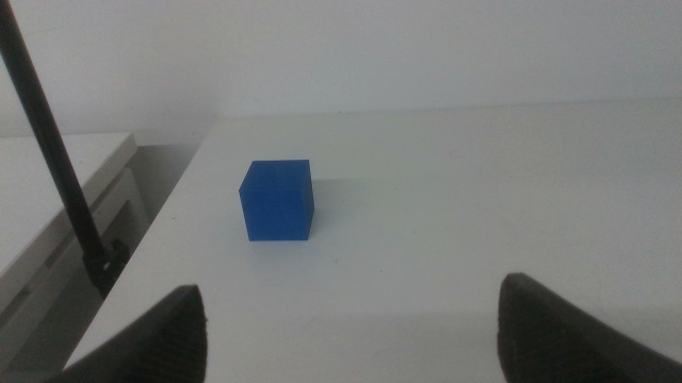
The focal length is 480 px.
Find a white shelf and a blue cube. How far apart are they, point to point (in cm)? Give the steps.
White shelf: pixel (32, 197), depth ≈ 48.7 cm
Blue cube: pixel (278, 200), depth ≈ 36.8 cm
Offset across the image ≈ 26.2 cm
Depth offset = 48.7 − 36.8 = 11.9 cm
Distance = √(offset across the image² + depth offset²) = √(26.2² + 11.9²) = 28.8 cm
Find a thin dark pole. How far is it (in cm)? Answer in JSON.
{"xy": [53, 160], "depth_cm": 41.4}
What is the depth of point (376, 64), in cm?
59.8
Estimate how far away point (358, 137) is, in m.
0.57
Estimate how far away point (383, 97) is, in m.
0.62
